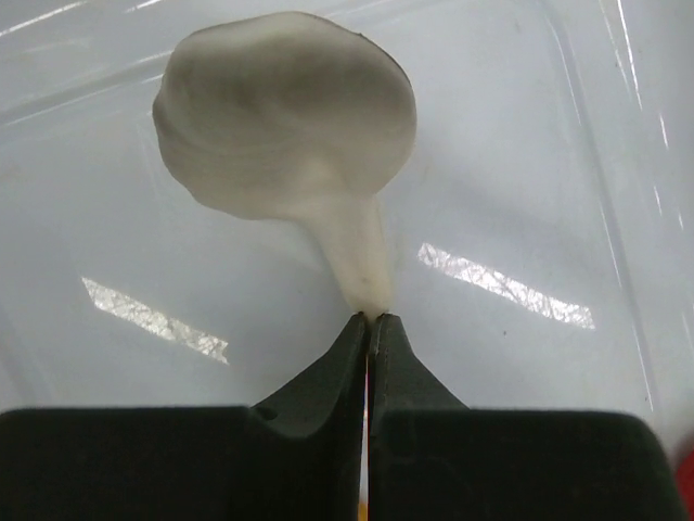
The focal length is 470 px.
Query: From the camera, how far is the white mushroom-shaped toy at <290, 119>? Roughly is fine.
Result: It's 0.12 meters away.
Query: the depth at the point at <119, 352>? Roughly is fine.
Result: About 0.15 meters.
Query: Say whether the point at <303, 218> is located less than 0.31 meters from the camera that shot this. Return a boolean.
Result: true
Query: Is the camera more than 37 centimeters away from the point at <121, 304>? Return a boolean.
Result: false
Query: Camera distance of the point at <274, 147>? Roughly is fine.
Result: 0.12 meters from the camera.
